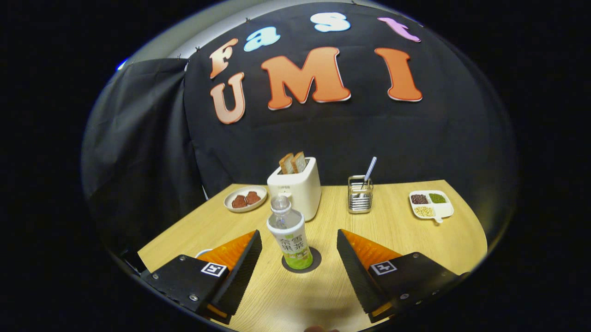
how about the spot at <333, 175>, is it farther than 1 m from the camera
nope

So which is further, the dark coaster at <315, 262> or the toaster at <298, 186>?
the toaster

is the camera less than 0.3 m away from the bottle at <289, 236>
yep

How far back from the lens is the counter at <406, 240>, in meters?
approximately 0.272 m

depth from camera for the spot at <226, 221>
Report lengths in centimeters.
approximately 47.9 cm

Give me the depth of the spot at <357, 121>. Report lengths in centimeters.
approximately 49.2 cm

